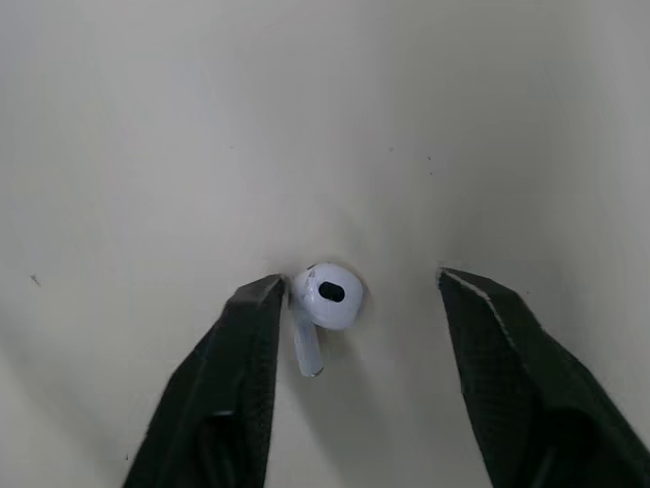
Input: Between pixel (393, 408) and pixel (531, 324), what's closest to the camera? Tell me briefly.
Output: Pixel (531, 324) is closer.
Input: Pixel (348, 77) and pixel (335, 457): which one is nearer to the camera? Tell me briefly.
Output: pixel (348, 77)
Input: Depth to pixel (270, 247), please. Tell me briefly.
Output: Pixel (270, 247) sits about 0.11m away.
Input: How far off is pixel (379, 378) from whoever took this picture? Tell me briefly.
Output: Its depth is about 0.12m.
Input: Camera distance of pixel (358, 356)? Tell me briefly.
Output: Roughly 0.12m.
Input: Distance between pixel (358, 356) and pixel (270, 247) please
Tell me briefly.
Output: About 0.04m apart.
Input: Give the 3D distance separating pixel (531, 324) and pixel (379, 378). Tell me briefly.
Output: Looks like 0.06m.
